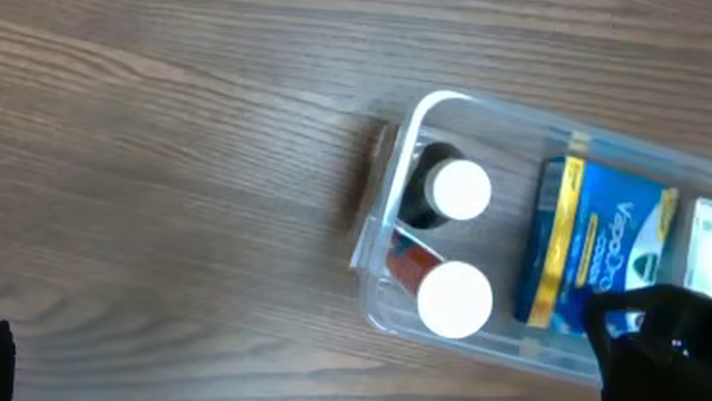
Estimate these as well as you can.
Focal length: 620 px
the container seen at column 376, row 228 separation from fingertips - 0.227 m
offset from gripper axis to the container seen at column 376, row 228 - right by 0.035 m, down by 0.111 m
